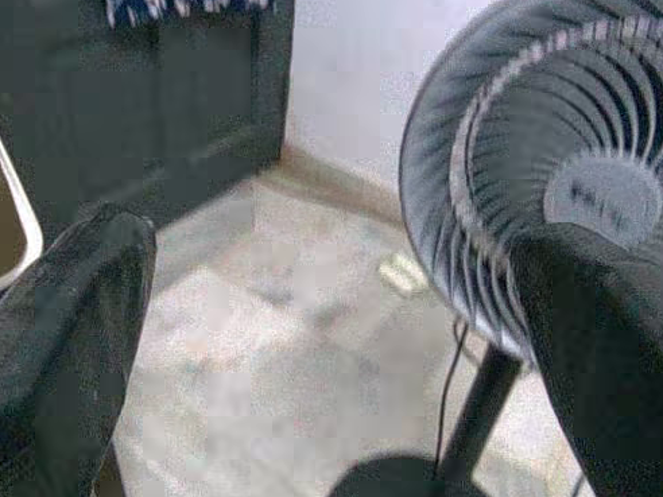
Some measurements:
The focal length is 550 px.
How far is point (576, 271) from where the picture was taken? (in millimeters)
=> about 83 mm
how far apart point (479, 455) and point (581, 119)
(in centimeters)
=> about 46.1 cm
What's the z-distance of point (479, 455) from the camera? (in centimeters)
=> about 66.1 cm
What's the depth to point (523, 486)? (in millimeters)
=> about 911 mm
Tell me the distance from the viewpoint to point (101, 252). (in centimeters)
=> about 7.4 cm
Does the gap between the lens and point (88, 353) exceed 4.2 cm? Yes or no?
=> yes
